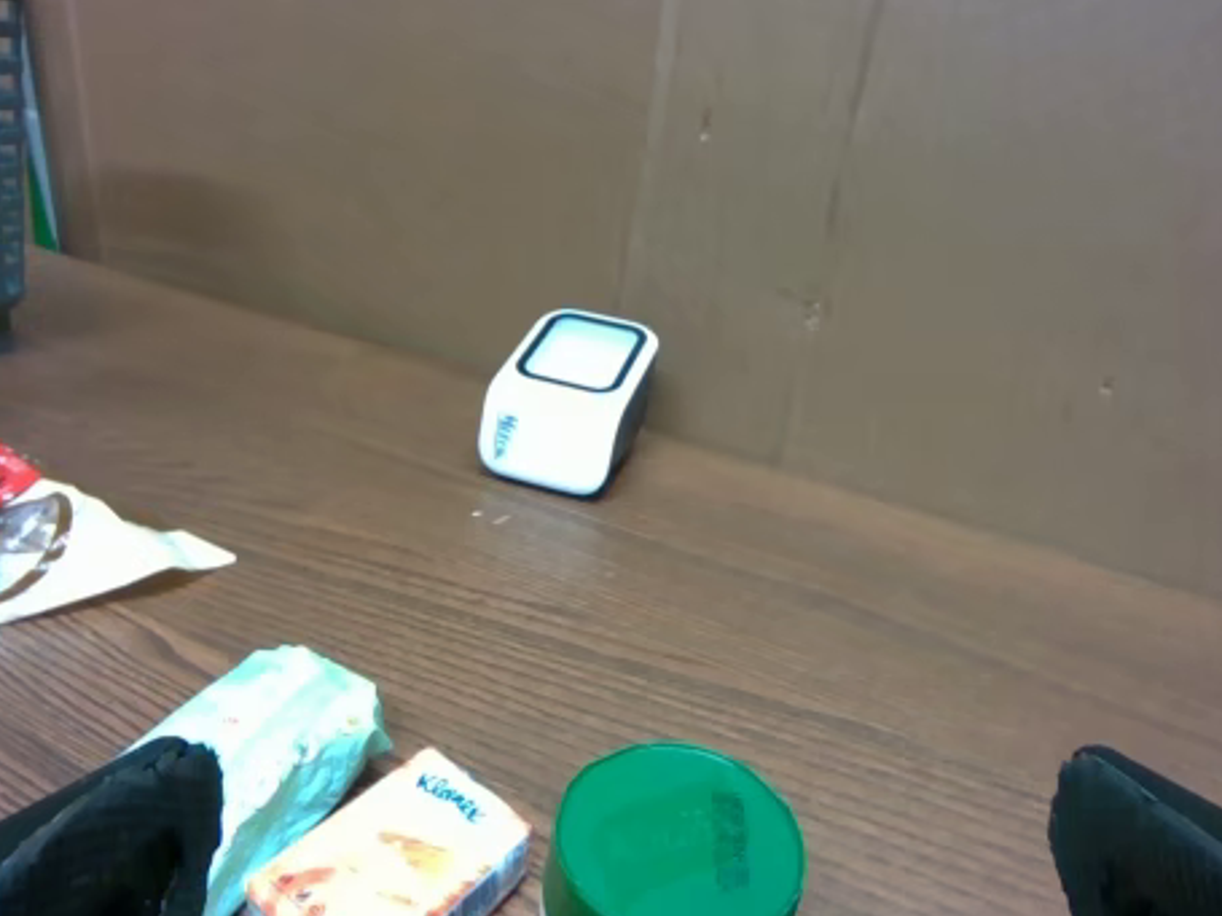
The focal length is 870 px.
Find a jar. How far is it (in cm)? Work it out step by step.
Position in the image: (675, 834)
Opposite edges: (551, 847), (804, 847)
Apparent span = 804 - 551 = 253 px
Actual span ~ 6.4 cm
Depth = focal length * actual span / apparent span = 870 * 6.4 / 253 = 22.0 cm
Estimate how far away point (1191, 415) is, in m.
0.53
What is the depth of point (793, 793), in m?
0.35
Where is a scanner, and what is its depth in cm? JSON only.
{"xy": [570, 404], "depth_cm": 54.6}
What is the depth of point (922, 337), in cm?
58.2
